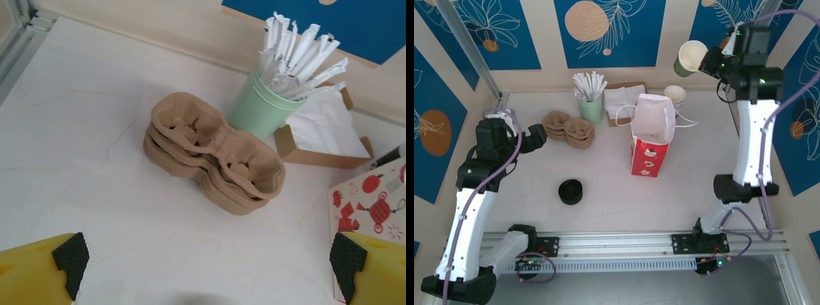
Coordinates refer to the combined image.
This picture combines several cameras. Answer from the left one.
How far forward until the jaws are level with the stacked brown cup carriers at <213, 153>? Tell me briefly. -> Approximately 24.0 centimetres.
